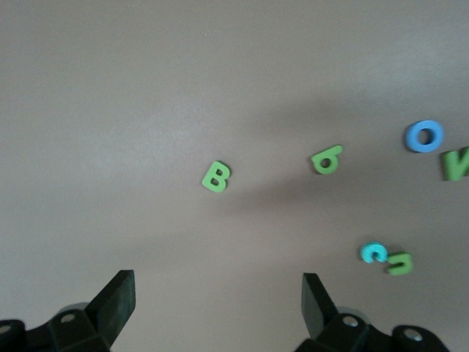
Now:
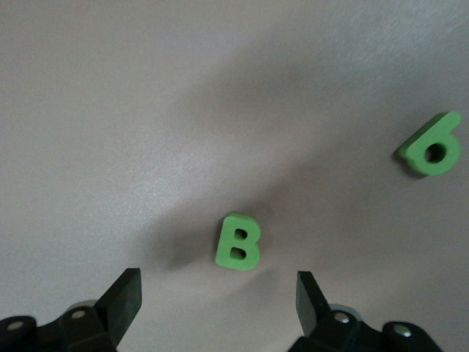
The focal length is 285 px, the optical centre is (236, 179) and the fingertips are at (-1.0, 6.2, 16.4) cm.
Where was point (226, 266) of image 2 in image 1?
[207, 187]
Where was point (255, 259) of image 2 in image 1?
[223, 187]
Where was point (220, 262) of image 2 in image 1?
[204, 184]
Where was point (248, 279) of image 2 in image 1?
[217, 197]
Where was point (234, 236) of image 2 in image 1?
[216, 172]
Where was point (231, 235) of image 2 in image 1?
[214, 171]
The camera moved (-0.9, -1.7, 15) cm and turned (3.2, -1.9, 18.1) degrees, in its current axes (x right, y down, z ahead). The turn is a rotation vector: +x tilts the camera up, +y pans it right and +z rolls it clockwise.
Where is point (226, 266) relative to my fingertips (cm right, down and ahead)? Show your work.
In image 1: (207, 187)
Lens distortion: small
With the camera's turn undone = (207, 187) rotated by (-3.2, 1.9, -18.1) degrees = (223, 210)
Shift in y = 210 - 266 = -56 px
Pixels from centre = 210 - 179 = 31 px
Depth = (focal length * move down - pixels from centre * move ahead) / shift = (285 * (-1.7) - 31 * 15) / (-56) = (-484.5 - 465) / (-56) = -949.5 / (-56) = 17.0 cm
Right of the camera = (x - centre x) * depth / focal length = (226 - 236) * 17.0 / 285 = -0.6 cm
Down from the camera = (y - centre y) * depth / focal length = (266 - 179) * 17.0 / 285 = 5.2 cm
From the fingertips = (right, down, depth) - fingertips = (-0.6, 5.2, 17.0) - (-1.0, 6.2, 16.4) = (0.4, -1.0, 0.6) cm
If I closed now, would that point be between the fingertips? maybe
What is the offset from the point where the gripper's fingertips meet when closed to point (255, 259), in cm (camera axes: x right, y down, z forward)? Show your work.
In image 1: (223, 187)
Lens distortion: small
With the camera's turn undone = (223, 187) rotated by (-3.2, 1.9, -18.1) degrees = (238, 205)
Shift in y = 205 - 259 = -54 px
Pixels from centre = 205 - 179 = 26 px
Depth = (focal length * move down - pixels from centre * move ahead) / shift = (285 * (-1.7) - 26 * 15) / (-54) = (-484.5 - 390) / (-54) = -874.5 / (-54) = 16.2 cm
Right of the camera = (x - centre x) * depth / focal length = (255 - 236) * 16.2 / 285 = 1.1 cm
Down from the camera = (y - centre y) * depth / focal length = (259 - 179) * 16.2 / 285 = 4.5 cm
From the fingertips = (right, down, depth) - fingertips = (1.1, 4.5, 16.2) - (-1.0, 6.2, 16.4) = (2.1, -1.7, -0.2) cm
If I closed now, would that point be between the fingertips? maybe
